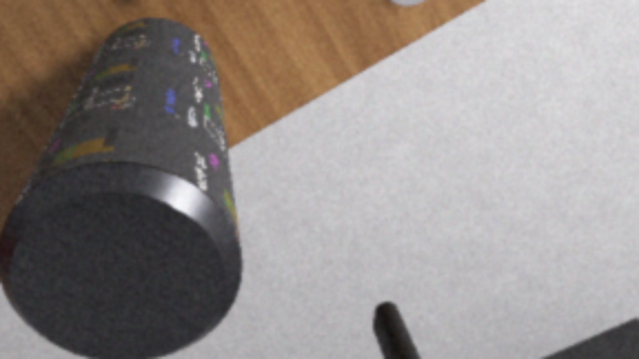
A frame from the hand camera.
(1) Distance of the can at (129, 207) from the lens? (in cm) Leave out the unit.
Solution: 10.6
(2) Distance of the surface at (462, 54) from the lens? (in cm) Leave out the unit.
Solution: 113.2
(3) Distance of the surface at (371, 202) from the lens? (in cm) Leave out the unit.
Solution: 126.2
